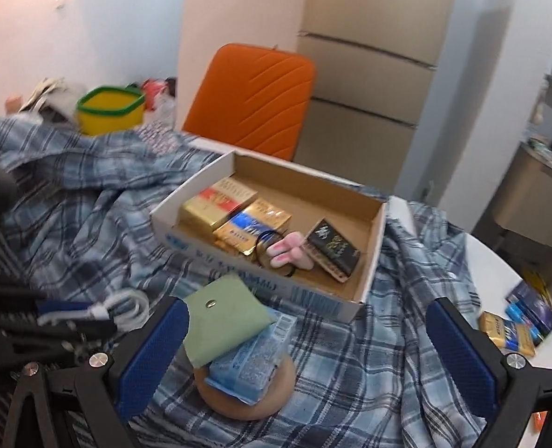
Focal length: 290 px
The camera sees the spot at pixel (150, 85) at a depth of 2.474 metres.
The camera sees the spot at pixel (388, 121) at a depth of 0.955 metres.
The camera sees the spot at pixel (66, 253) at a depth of 0.269 metres.
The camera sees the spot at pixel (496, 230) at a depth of 1.453 metres.
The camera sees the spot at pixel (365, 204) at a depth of 0.378 metres.
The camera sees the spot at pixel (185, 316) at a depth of 0.109 metres.
